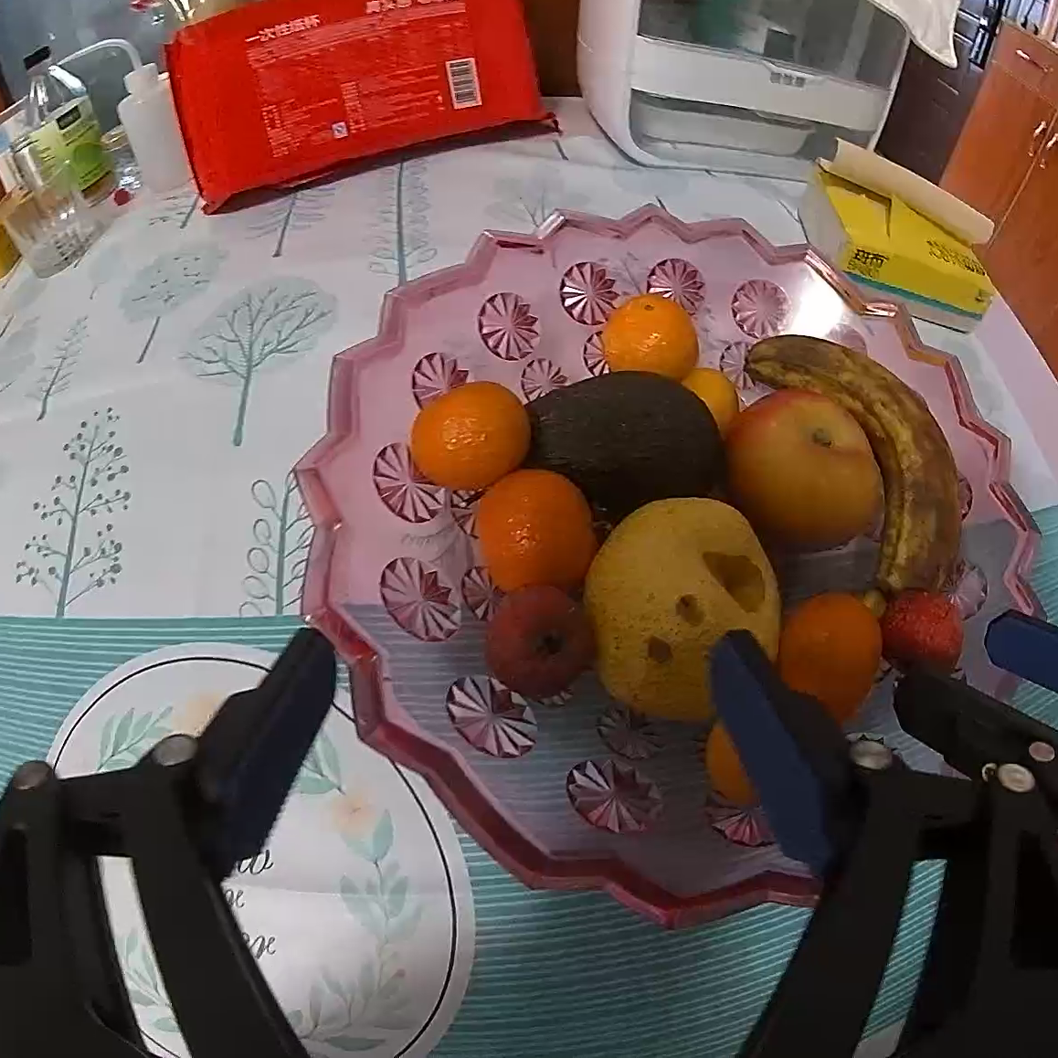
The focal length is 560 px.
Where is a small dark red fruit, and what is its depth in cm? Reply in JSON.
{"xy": [540, 644], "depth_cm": 15.2}
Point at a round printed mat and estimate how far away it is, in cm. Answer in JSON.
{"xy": [299, 856], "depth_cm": 16.4}
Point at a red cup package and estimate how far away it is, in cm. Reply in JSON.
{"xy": [355, 90], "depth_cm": 32.3}
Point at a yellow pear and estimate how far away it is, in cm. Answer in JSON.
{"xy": [681, 600], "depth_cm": 14.6}
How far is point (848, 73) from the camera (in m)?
0.290
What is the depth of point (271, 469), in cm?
24.6
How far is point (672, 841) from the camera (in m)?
0.123
